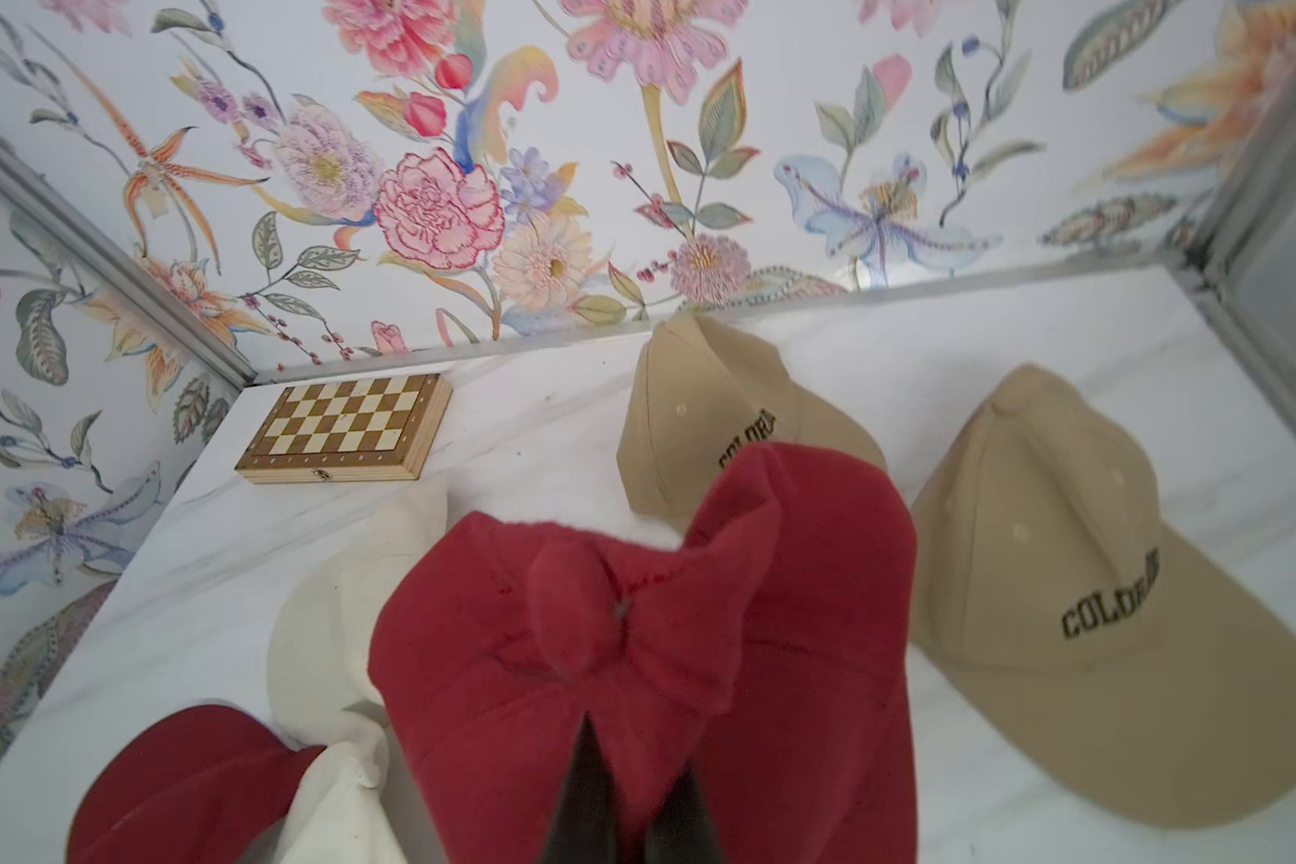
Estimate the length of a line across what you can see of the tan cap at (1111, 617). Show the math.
Real size ≈ 17.2 cm
Edge pixels: (996, 725), (1190, 545)
Apparent size = √((1190 - 996)² + (725 - 545)²) = 265 px
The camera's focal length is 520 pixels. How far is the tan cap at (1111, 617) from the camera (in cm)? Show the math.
Depth = focal length × real size / apparent size = 520 × 17.2 / 265 = 33.8 cm
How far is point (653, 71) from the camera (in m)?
0.458
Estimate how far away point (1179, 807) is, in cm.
27.7
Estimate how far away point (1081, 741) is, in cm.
30.3
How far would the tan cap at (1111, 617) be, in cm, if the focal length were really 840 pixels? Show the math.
Depth = focal length × real size / apparent size = 840 × 17.2 / 265 = 54.5 cm
